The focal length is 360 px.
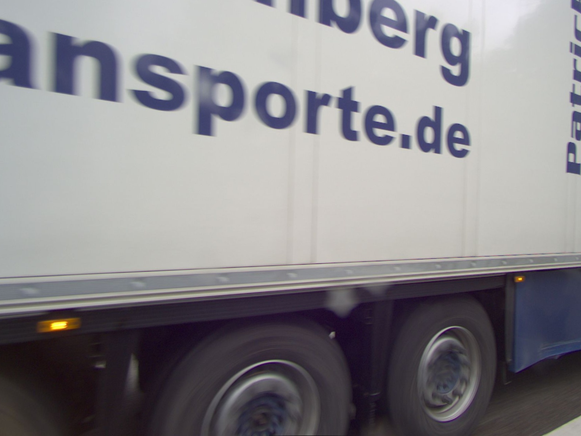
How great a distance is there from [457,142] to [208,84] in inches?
60.6

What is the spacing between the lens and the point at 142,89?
51.8 inches

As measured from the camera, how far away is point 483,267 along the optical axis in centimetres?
223

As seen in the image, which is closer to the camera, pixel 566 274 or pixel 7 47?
pixel 7 47

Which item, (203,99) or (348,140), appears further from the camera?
(348,140)

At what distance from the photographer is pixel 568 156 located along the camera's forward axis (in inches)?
107

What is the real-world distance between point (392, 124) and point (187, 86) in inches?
44.5

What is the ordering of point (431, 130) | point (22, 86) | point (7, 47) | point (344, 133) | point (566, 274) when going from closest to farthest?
point (7, 47) → point (22, 86) → point (344, 133) → point (431, 130) → point (566, 274)

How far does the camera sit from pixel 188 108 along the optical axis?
1304 mm

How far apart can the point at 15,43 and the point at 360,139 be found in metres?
1.39

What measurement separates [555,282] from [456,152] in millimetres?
1415

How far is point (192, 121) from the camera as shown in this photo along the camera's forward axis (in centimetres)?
133

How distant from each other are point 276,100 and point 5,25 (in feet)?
2.99

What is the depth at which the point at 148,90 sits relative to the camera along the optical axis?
1.31 m

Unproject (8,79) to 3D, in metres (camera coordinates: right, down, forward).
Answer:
(-0.81, -0.38, 1.08)

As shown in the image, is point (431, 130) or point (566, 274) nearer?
point (431, 130)

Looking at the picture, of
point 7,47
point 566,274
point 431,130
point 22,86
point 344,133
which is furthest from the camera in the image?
point 566,274

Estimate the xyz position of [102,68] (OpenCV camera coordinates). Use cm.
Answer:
(-69, -53, 136)

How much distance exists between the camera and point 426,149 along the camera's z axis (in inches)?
79.9

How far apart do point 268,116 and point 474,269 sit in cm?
167

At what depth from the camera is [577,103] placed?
277 centimetres

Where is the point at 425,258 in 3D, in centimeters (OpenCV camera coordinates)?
(76, 22, 197)

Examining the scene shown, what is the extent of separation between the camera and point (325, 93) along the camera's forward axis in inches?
68.0
